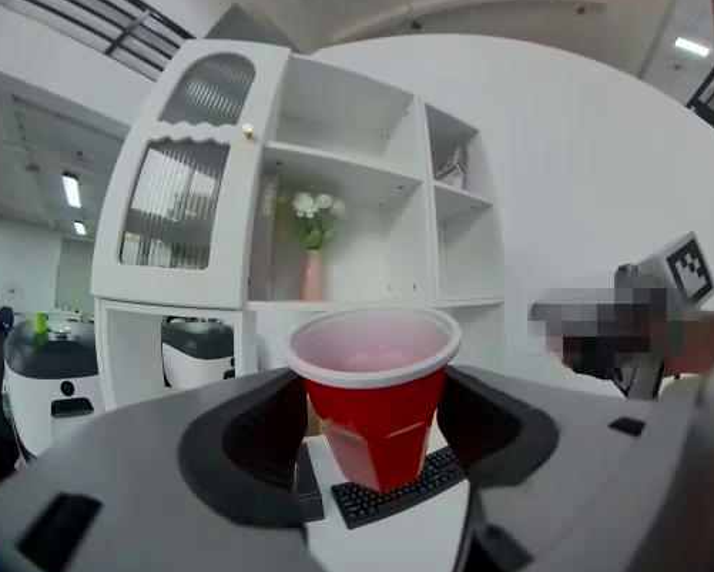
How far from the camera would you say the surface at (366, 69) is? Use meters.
1.040
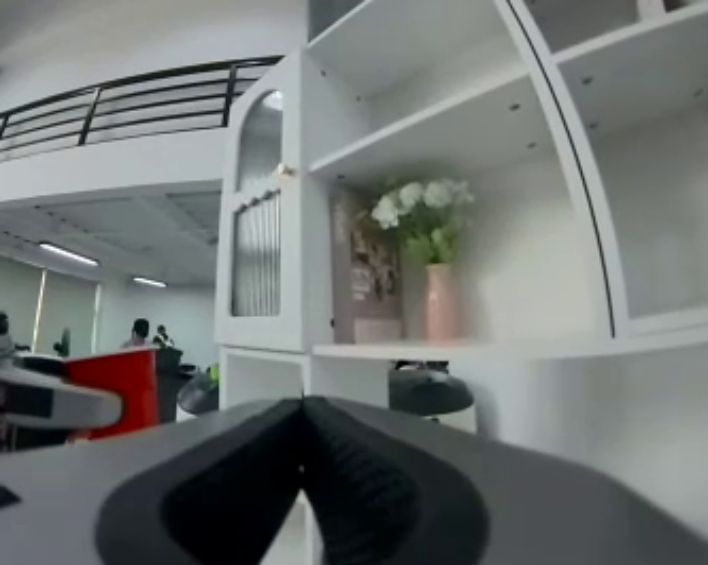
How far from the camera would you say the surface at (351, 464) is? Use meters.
0.087
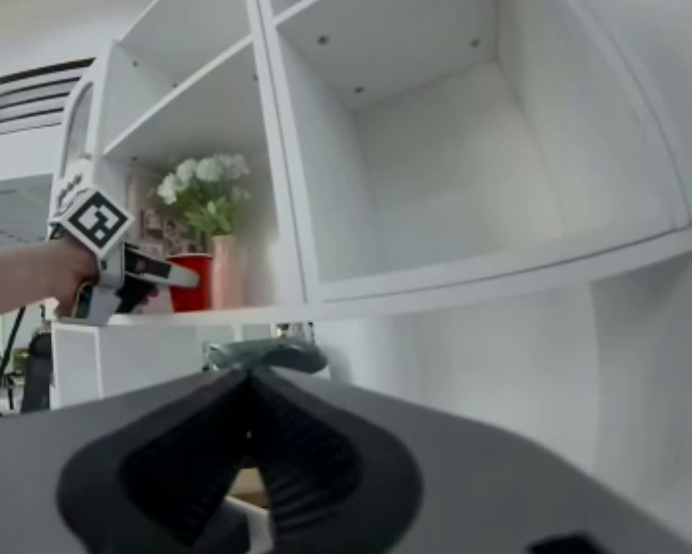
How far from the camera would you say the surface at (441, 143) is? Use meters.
0.433
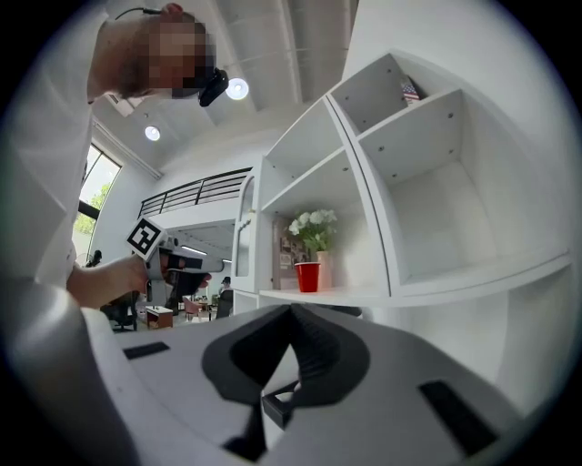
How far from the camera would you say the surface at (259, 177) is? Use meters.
0.596
